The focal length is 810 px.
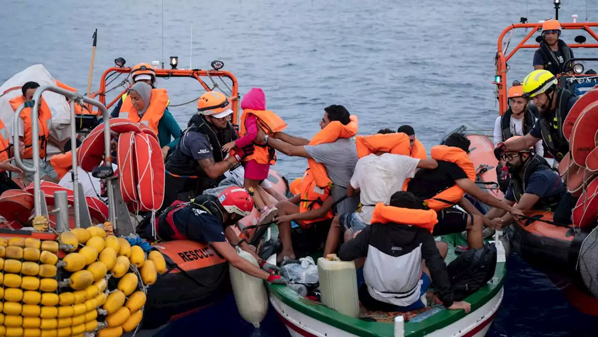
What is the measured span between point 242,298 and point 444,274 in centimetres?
190

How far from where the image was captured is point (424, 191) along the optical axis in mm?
6926

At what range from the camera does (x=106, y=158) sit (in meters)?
6.33

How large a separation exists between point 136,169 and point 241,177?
2098mm

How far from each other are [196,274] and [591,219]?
130 inches

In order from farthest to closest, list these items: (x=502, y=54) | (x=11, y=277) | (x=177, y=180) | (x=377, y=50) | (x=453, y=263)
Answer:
(x=377, y=50), (x=502, y=54), (x=177, y=180), (x=453, y=263), (x=11, y=277)

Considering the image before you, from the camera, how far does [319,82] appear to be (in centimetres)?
2423

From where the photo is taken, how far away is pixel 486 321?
6473 millimetres

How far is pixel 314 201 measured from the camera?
7375mm

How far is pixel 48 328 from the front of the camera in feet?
17.3

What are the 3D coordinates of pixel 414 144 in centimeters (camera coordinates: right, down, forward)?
(114, -24, 791)

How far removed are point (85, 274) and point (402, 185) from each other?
9.14ft

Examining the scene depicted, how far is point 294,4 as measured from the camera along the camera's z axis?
40.2 metres

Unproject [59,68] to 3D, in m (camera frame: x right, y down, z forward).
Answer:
(-8.08, -3.36, 27.12)

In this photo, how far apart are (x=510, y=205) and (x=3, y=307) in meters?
4.79

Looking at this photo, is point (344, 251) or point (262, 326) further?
point (262, 326)

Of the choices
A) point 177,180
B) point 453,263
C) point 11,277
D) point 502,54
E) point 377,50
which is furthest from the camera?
point 377,50

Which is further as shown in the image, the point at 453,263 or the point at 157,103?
the point at 157,103

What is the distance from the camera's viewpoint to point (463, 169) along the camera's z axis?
6816mm

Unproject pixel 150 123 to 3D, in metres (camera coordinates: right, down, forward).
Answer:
(-1.56, -0.47, 8.48)

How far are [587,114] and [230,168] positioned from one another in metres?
3.32

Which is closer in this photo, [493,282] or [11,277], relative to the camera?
[11,277]

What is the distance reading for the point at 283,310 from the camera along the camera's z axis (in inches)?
259
